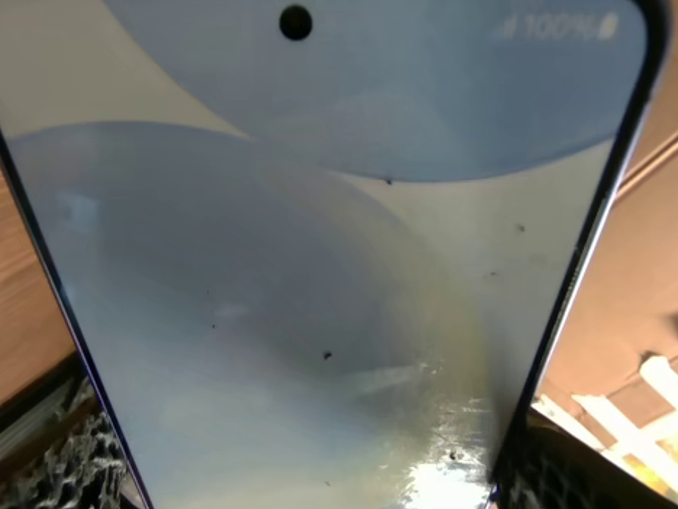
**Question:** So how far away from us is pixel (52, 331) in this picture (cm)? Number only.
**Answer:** 36.3

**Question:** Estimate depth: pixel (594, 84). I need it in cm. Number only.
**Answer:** 5.3

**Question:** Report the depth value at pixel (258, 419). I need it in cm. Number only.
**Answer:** 8.3

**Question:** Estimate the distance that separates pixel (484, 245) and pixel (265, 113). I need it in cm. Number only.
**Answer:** 3.4

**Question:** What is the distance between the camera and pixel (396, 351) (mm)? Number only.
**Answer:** 74

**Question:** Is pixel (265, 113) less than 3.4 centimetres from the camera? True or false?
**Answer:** False.

